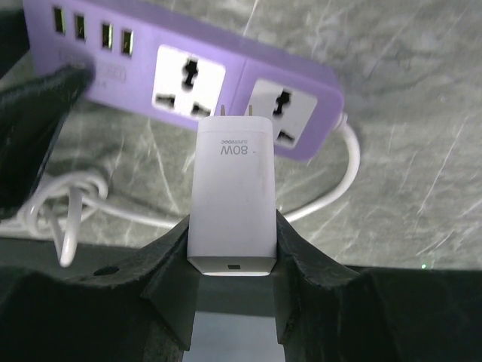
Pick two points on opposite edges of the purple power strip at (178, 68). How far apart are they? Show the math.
True size ~ 16.1 cm
Edges: (26, 23), (342, 118)
Size in pixels = sqrt((342 - 26)**2 + (118 - 23)**2) = 330 px
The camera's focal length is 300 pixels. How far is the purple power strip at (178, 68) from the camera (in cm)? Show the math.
Distance = focal length * true size / size in pixels = 300 * 16.1 / 330 = 14.6 cm
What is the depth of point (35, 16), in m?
0.14
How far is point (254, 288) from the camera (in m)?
0.33
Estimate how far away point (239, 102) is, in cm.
15.5
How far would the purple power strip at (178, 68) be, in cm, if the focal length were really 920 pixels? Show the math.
Distance = focal length * true size / size in pixels = 920 * 16.1 / 330 = 44.9 cm
